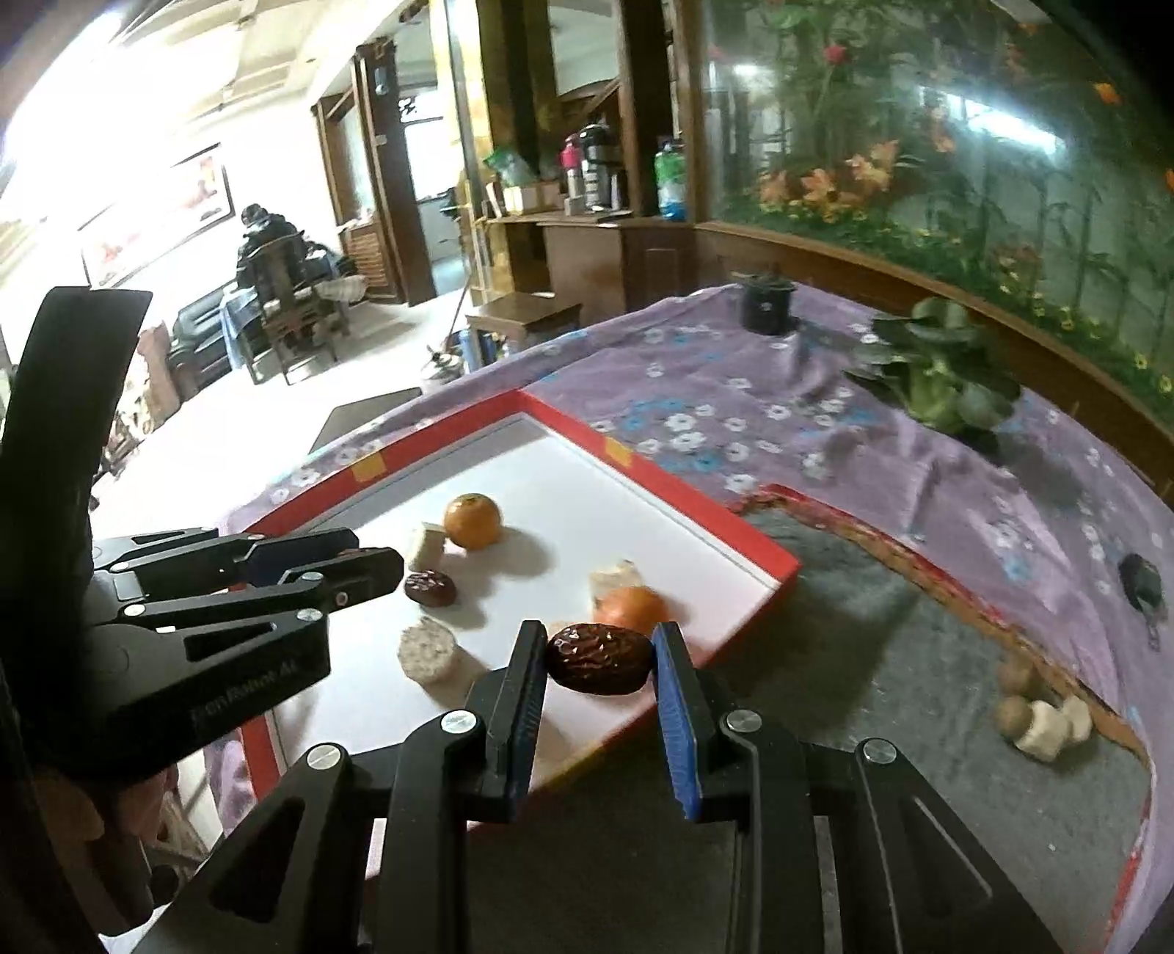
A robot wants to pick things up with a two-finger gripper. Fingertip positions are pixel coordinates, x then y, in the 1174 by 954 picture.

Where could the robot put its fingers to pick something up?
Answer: [[393, 691], [473, 630]]

